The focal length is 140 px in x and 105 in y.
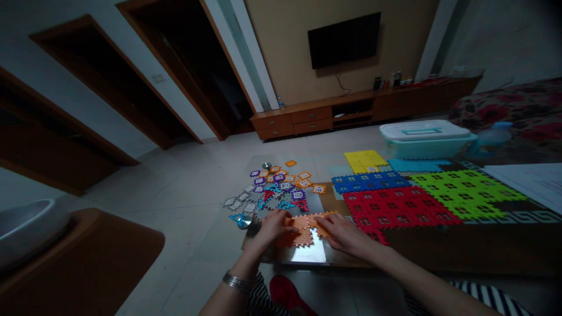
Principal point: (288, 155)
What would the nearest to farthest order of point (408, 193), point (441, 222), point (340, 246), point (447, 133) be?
point (340, 246)
point (441, 222)
point (408, 193)
point (447, 133)

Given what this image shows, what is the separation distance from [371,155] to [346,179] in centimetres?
23.5

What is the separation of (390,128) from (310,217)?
0.611 meters

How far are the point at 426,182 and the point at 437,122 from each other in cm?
38.9

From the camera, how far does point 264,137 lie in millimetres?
1968

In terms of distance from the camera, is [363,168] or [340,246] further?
[363,168]

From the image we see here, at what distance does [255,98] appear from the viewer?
1904 millimetres

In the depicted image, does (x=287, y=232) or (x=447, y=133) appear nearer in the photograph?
(x=287, y=232)

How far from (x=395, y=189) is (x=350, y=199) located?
0.514 feet

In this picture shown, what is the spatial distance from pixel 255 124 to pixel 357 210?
5.508 feet

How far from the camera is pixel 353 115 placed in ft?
5.806

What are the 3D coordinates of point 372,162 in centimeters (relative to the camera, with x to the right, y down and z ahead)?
(37.1, 4.1, 61.4)

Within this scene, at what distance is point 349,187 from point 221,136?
2.674 m

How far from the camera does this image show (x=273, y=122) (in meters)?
1.820

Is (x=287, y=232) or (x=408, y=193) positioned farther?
(x=408, y=193)

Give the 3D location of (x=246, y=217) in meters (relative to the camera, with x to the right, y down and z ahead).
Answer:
(-0.146, 0.288, 0.488)

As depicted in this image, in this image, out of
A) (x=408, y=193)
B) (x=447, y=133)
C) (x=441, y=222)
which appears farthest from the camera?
(x=447, y=133)

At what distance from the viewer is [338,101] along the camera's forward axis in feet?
6.681

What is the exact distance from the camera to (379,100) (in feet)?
5.052

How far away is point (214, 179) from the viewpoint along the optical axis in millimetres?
1558

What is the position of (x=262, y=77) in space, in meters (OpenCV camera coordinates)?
(-0.312, -1.278, 1.712)

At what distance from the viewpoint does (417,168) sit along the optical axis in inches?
20.99

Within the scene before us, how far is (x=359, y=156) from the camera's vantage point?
0.671 meters
